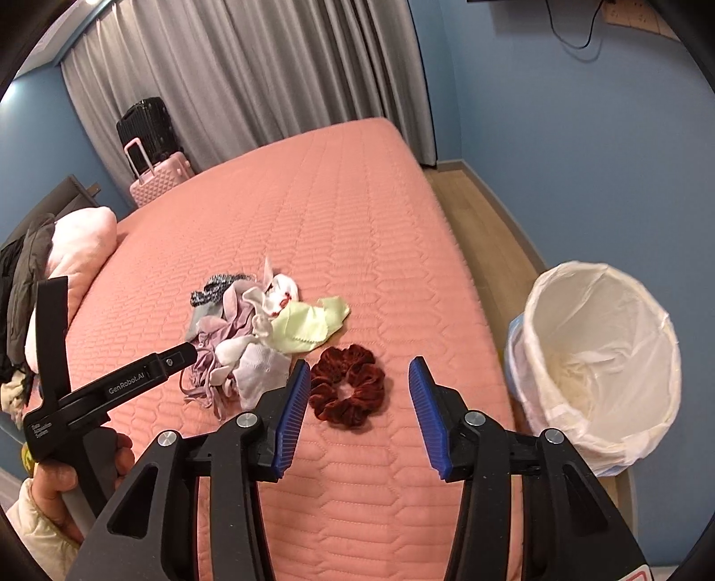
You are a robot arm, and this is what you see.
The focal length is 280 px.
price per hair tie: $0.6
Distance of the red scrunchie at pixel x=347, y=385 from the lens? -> 25.5 centimeters
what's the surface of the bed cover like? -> it has a quilted, stitched texture.
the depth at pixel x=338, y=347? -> 30.0 centimeters
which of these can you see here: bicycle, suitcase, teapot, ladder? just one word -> suitcase
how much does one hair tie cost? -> $0.6 each
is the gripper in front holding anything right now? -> no, its jaws are open and there's nothing between them.
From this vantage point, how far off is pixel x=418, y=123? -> 138.2 centimeters
